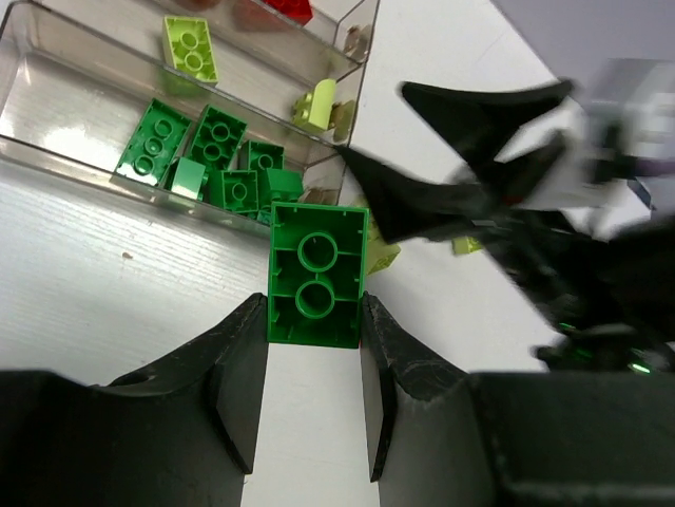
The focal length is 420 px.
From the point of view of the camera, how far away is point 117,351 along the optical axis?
0.298 meters

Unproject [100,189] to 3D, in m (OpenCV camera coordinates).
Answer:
(-0.165, -0.049, 0.296)

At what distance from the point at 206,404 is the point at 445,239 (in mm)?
212

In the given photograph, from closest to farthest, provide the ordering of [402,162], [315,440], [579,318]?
[579,318]
[315,440]
[402,162]

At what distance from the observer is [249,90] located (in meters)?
0.360

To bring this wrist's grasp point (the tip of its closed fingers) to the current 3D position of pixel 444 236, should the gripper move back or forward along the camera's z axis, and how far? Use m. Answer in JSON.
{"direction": "forward", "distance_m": 0.105}

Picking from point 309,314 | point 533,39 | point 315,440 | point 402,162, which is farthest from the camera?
point 533,39

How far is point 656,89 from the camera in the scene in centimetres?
17.9

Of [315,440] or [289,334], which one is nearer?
[289,334]

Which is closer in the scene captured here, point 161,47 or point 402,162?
point 161,47

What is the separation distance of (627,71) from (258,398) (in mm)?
215

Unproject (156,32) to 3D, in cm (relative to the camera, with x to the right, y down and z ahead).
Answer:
(-13.5, -17.5, 31.9)

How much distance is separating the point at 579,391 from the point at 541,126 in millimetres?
678

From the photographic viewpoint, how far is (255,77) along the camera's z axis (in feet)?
1.192

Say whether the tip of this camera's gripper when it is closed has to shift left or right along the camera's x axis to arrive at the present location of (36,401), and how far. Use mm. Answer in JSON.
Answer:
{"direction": "left", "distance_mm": 21}

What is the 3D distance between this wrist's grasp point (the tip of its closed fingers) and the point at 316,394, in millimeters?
263

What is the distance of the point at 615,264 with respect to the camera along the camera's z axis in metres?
0.245

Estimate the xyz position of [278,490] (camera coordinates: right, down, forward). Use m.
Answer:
(-0.045, 0.206, 0.364)

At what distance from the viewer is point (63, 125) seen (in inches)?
11.19

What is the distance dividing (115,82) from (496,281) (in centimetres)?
47.3

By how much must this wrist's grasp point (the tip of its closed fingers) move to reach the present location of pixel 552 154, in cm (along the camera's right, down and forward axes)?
(12.6, -7.2, 7.3)

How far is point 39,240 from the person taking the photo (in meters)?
0.275

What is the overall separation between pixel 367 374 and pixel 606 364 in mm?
220

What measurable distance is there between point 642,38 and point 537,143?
17.6cm

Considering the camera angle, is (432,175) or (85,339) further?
(432,175)

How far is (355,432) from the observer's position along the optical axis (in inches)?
16.19

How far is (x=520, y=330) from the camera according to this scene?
56.7cm
